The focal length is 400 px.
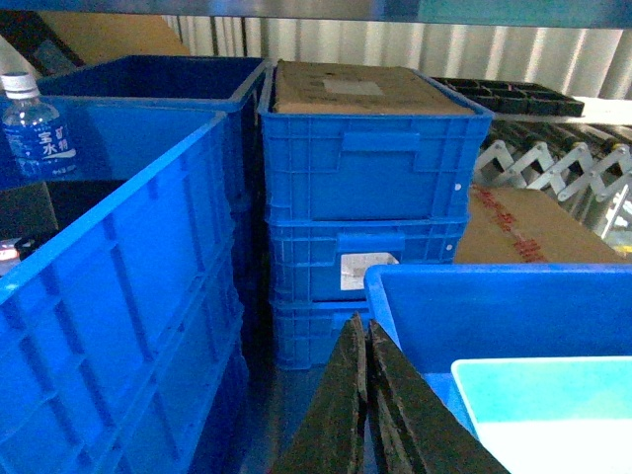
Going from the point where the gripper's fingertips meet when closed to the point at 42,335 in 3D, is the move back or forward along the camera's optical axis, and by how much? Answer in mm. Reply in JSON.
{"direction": "forward", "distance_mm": 123}

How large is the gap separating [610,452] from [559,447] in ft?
0.182

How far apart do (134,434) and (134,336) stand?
0.082m

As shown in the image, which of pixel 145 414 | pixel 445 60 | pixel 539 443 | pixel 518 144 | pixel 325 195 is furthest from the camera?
pixel 445 60

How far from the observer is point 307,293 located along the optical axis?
65.3 centimetres

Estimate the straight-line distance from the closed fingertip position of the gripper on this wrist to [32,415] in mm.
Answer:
218

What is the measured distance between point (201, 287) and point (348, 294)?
0.892ft

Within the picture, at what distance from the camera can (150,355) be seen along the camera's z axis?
1.128 ft

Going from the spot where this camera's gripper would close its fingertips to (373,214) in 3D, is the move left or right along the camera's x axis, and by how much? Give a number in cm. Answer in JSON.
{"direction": "right", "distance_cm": 6.4}

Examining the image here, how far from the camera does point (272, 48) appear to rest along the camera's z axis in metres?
1.437

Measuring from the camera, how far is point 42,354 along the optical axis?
8.76 inches

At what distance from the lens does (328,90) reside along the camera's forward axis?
655mm

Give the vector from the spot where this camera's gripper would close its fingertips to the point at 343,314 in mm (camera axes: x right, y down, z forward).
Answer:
(22, 91, 572)

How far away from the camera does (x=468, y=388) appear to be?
1.453ft

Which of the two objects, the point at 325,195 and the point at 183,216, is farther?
the point at 325,195

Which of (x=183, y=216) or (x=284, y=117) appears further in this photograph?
(x=284, y=117)

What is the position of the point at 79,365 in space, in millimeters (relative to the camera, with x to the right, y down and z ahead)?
(-157, 76, 255)

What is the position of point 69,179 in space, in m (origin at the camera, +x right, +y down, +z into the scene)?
(-0.321, -0.085, 0.502)

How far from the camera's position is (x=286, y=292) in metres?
0.647

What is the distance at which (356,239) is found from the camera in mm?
594

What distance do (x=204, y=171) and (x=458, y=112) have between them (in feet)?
1.188

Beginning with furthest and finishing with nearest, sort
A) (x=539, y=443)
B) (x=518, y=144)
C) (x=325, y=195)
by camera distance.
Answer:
(x=518, y=144) > (x=325, y=195) > (x=539, y=443)

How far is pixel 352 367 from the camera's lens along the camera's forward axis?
0.080m

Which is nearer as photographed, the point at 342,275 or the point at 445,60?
the point at 342,275

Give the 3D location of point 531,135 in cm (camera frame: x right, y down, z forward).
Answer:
(55.8, -30.0, 107.3)

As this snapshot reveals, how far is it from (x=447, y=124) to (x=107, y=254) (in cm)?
44.5

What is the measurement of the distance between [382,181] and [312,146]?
0.368 ft
